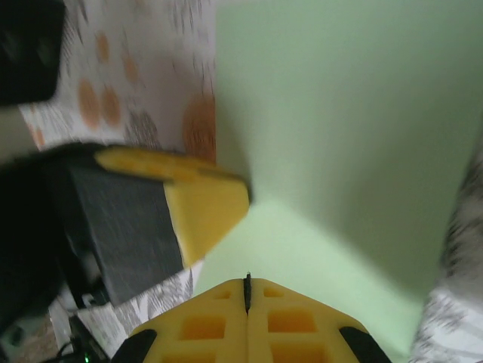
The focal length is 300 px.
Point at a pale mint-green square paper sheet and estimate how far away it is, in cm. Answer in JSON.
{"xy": [349, 105], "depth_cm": 9.5}
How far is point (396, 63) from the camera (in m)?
0.083
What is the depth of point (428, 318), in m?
0.093
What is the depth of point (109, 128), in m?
0.220
